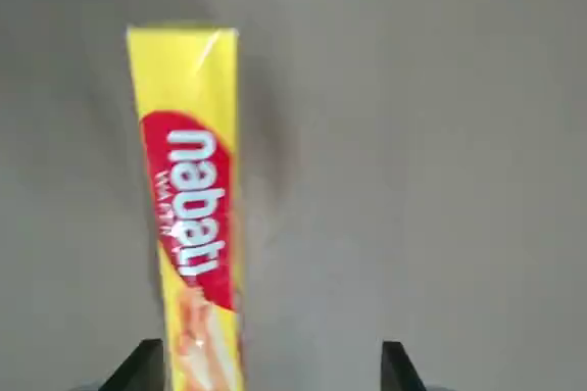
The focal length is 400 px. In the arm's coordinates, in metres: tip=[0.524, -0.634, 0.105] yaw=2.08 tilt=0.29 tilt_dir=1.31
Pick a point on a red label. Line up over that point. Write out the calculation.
Red label: at (194, 210)
Spot straight below the gripper: (250, 246)
Gap right in the picture ≈ -0.027 m
Gap up in the picture ≈ 0.052 m
Picture right, in the arm's axes = (cos(yaw), sin(yaw)) = (cos(2.08), sin(2.08)) = (-0.487, 0.873)
Picture up, in the arm's axes = (-sin(yaw), cos(yaw)) = (-0.873, -0.487)
Move = gap right × picture right + gap up × picture up = -0.027 × (-0.487, 0.873) + 0.052 × (-0.873, -0.487) = (-0.032, -0.049) m
Goal = tip + move = (0.524, -0.634) + (-0.032, -0.049) = (0.492, -0.683) m
Distance to move = √((-0.032)² + (-0.049)²) = 0.059 m
Lined up to begin with (within 0.02 m)? 0.059 ≥ 0.02, so no
